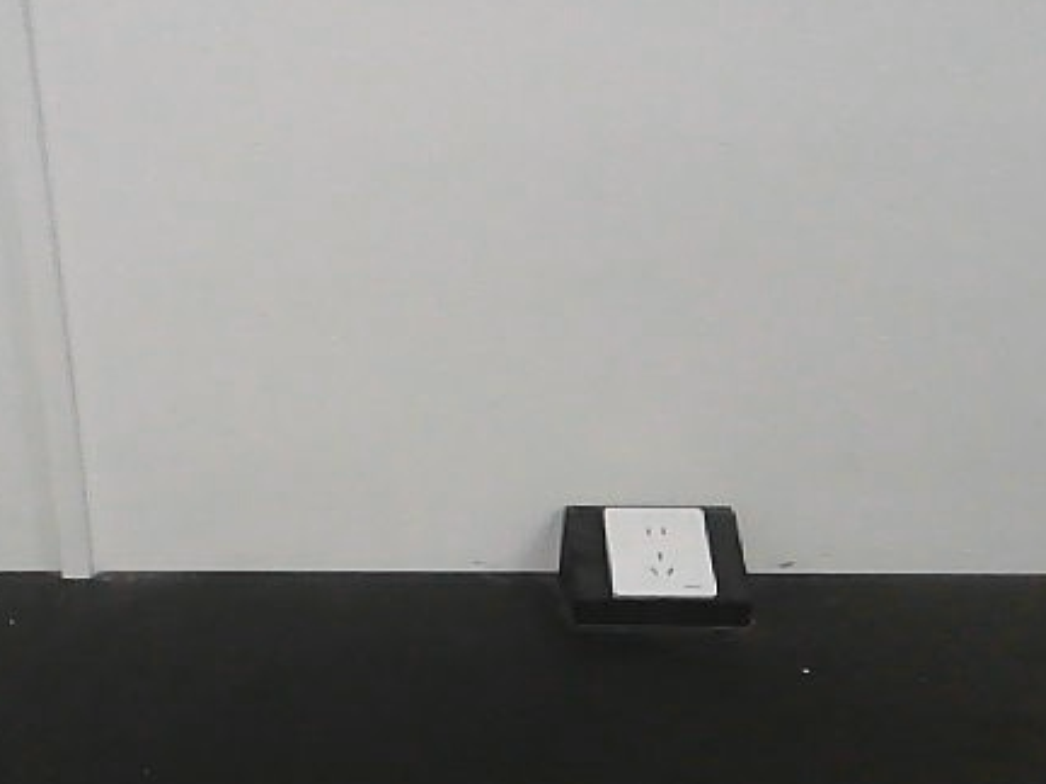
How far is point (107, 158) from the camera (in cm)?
92.9
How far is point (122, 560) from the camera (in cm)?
107.5
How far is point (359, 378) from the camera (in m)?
1.006
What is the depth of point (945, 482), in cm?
104.5
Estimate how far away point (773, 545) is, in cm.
106.9
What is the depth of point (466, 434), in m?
1.025
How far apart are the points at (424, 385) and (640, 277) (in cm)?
19.6
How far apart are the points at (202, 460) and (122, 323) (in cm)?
13.8
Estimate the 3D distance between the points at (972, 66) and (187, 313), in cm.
63.4
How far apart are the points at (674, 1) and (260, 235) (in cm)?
35.7
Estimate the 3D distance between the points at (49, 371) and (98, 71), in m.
0.241
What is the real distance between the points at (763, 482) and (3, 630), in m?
0.666
